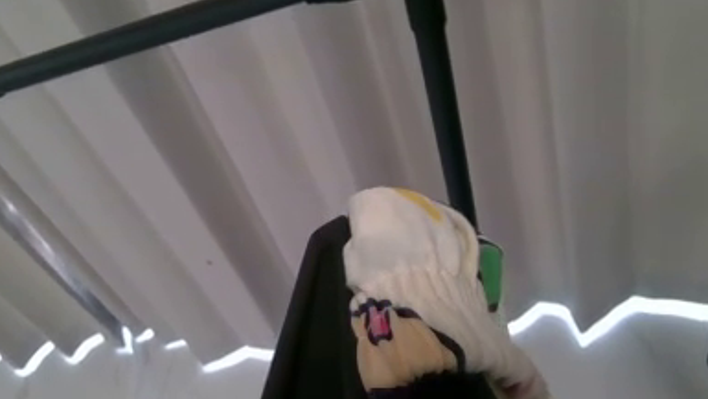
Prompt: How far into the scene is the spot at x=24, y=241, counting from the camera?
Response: 135.1 centimeters.

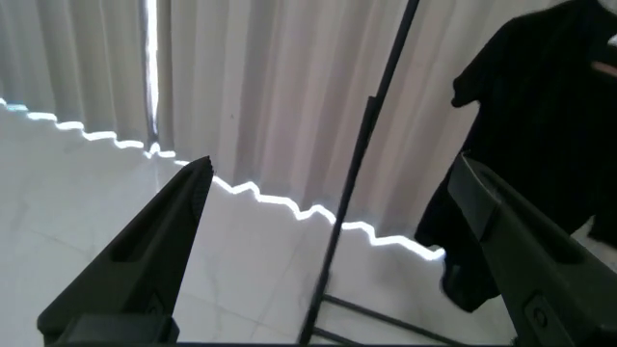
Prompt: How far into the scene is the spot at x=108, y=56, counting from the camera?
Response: 138.1 centimeters.

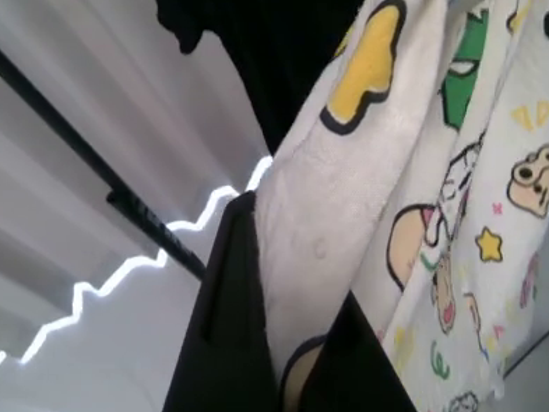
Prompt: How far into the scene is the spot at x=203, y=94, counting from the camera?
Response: 118.0 centimeters.

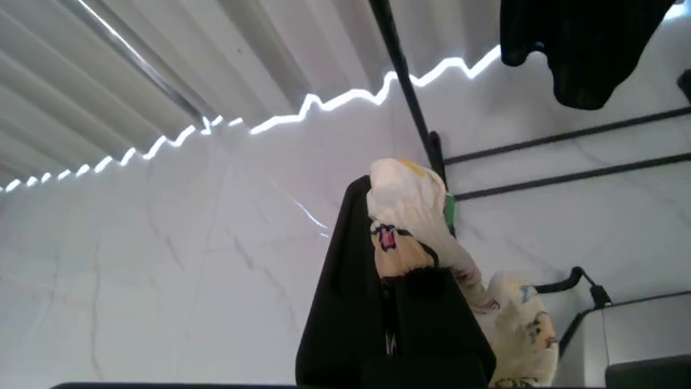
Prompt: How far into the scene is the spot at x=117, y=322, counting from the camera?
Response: 128.9 centimeters.

